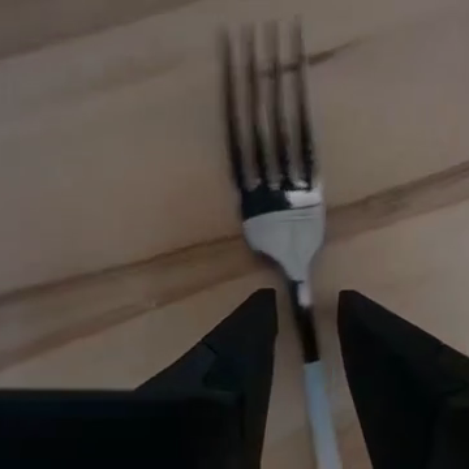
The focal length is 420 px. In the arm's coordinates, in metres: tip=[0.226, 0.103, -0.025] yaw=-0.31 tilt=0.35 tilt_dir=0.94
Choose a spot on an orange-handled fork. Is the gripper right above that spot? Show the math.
Orange-handled fork: pixel (283, 223)
Where the gripper would land: (311, 312)
Error right in the image ≈ -0.008 m
Error up in the image ≈ 0.023 m
Image right, in the arm's axes = (cos(yaw), sin(yaw)) = (cos(-0.31), sin(-0.31)) = (0.952, -0.305)
Image up, in the arm's axes = (-sin(yaw), cos(yaw)) = (0.305, 0.952)
Move = error right × image right + error up × image up = -0.008 × (0.952, -0.305) + 0.023 × (0.305, 0.952) = (-0.001, 0.024) m
New position = tip + move = (0.226, 0.103) + (-0.001, 0.024) = (0.225, 0.127) m
Distance to move = √((-0.001)² + 0.024²) = 0.024 m
Lined up (within 0.02 m)? 0.024 ≥ 0.02, so no
